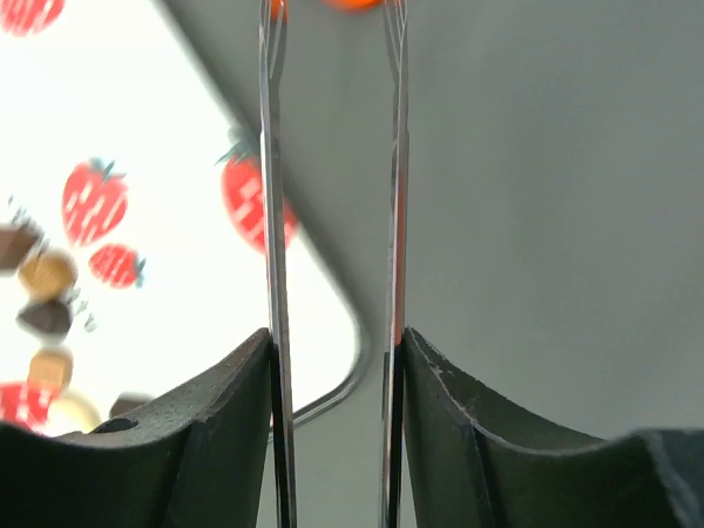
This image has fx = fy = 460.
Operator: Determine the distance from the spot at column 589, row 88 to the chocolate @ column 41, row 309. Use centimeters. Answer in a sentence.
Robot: Going straight from the spot at column 589, row 88 to the chocolate @ column 41, row 309 covers 37.3 centimeters.
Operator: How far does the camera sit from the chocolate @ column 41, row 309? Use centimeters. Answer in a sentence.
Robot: The picture puts the chocolate @ column 41, row 309 at a depth of 30.0 centimeters.
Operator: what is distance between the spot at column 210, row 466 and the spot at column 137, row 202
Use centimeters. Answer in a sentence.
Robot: As the crow flies, the spot at column 210, row 466 to the spot at column 137, row 202 is 26.5 centimeters.
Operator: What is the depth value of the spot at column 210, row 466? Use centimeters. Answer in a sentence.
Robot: The picture puts the spot at column 210, row 466 at a depth of 7.3 centimeters.
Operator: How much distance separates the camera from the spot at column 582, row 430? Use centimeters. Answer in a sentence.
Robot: Judging by eye, the spot at column 582, row 430 is 29.3 centimeters from the camera.
